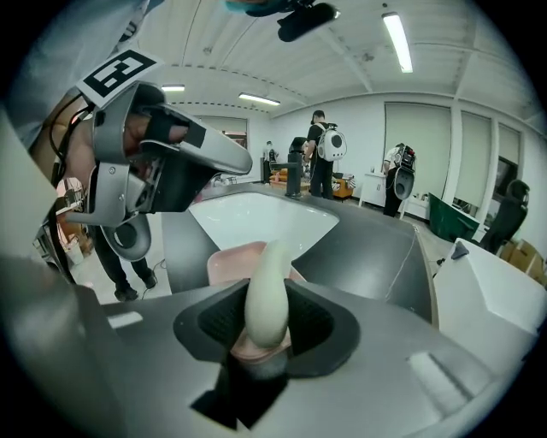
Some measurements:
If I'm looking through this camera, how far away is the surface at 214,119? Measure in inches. 139.3
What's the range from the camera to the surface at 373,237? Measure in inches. 8.4
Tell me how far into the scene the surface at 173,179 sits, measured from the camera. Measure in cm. 10.4
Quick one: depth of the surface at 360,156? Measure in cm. 265.2
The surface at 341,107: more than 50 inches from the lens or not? Yes.
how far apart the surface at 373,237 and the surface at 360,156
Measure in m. 3.488
